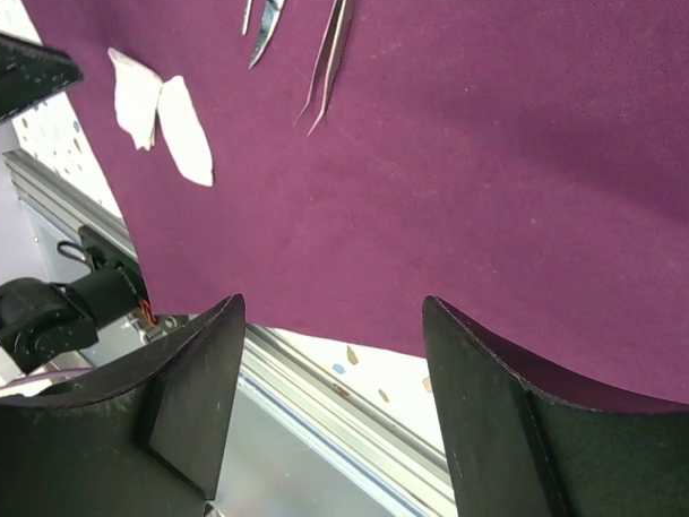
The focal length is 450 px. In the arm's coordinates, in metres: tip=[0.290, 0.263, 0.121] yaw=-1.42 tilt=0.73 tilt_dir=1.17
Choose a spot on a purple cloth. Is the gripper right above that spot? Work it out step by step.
Purple cloth: at (494, 165)
Where the gripper would land: (464, 203)
Offset right in the image ~ 0.012 m
Offset up in the image ~ 0.023 m
Image right, in the arm's axes = (cos(yaw), sin(yaw)) = (cos(-1.42), sin(-1.42)) = (0.150, -0.989)
Image up, in the arm's axes = (-sin(yaw), cos(yaw)) = (0.989, 0.150)
Move = offset right * image right + offset up * image up = 0.012 * (0.150, -0.989) + 0.023 * (0.989, 0.150) = (0.025, -0.008) m
New position = tip + move = (0.290, 0.263) + (0.025, -0.008) = (0.315, 0.255) m
Length of the move = sqrt(0.025**2 + (-0.008)**2) = 0.026 m
Lined up (within 0.02 m)? 0.026 >= 0.02, so no
